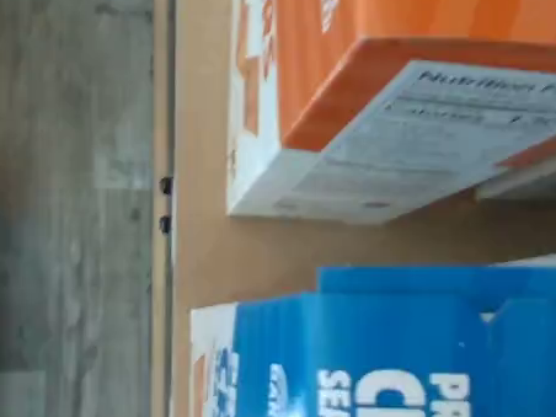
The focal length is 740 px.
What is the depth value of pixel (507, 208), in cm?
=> Estimated at 35 centimetres.
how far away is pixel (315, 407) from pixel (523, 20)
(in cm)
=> Best guess: 7 centimetres.
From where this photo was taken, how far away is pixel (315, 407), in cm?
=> Approximately 11 centimetres.
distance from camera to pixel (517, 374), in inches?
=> I'd say 5 inches.
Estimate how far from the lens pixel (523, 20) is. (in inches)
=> Roughly 5 inches from the viewpoint.
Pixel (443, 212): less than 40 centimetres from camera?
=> yes
